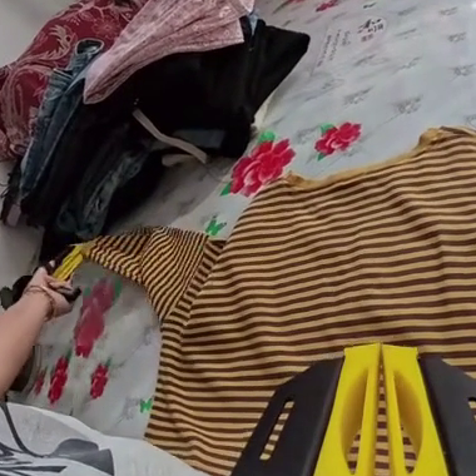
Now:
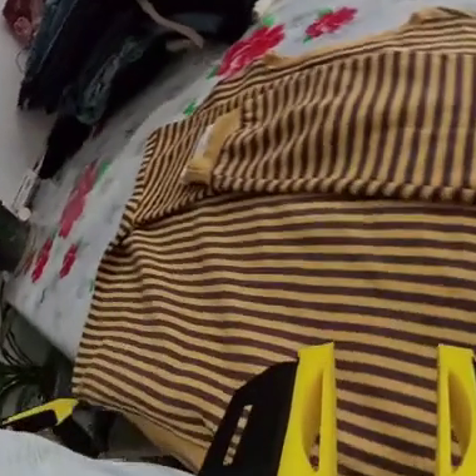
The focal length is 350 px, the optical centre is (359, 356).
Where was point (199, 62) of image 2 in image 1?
[204, 176]
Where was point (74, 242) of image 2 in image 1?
[101, 362]
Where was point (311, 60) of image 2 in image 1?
[339, 182]
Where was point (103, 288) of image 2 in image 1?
[162, 411]
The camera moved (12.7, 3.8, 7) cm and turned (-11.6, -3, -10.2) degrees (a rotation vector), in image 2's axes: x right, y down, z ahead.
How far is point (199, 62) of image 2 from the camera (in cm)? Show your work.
In image 1: (204, 176)
Lens distortion: too large to triangulate
Depth by eye ≈ 61.0 cm
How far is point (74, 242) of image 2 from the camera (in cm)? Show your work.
In image 1: (101, 362)
Lens distortion: too large to triangulate
Depth by eye ≈ 68.6 cm
